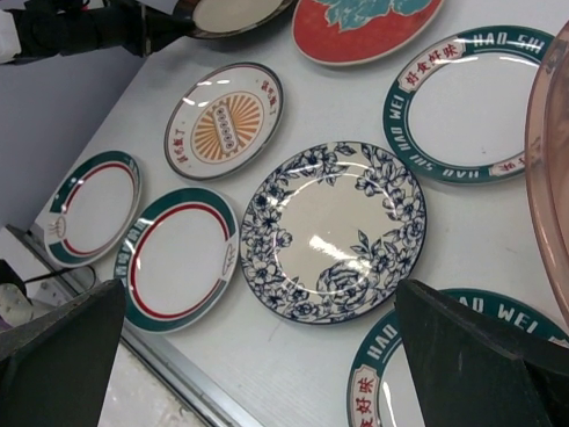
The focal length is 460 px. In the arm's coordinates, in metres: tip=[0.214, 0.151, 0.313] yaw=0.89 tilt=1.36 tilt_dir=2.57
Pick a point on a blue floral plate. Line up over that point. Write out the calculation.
Blue floral plate: at (334, 228)
Where the gripper would land: (429, 397)
Offset right in the picture ≈ -0.071 m
Offset up in the picture ≈ 0.184 m
Picture right, in the arm's axes = (cos(yaw), sin(yaw)) = (cos(0.89), sin(0.89)) = (0.629, 0.777)
Picture up, in the arm's axes = (-sin(yaw), cos(yaw)) = (-0.777, 0.629)
Move = offset right · picture right + offset up · picture up = -0.071 · (0.629, 0.777) + 0.184 · (-0.777, 0.629) = (-0.188, 0.061) m
Goal = tip + move = (0.214, 0.151) + (-0.188, 0.061) = (0.026, 0.212) m
Length of the move = √((-0.188)² + 0.061²) = 0.198 m
Lined up already (within 0.02 m)? 0.198 ≥ 0.02, so no
